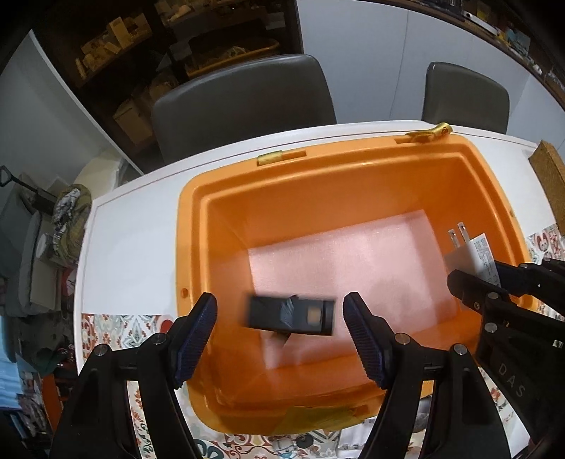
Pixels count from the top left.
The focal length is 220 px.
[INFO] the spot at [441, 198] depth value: 8 in
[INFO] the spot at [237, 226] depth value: 9 in
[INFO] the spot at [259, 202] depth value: 8 in
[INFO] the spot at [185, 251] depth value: 6 in
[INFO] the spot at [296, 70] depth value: 13 in
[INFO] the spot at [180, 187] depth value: 14 in
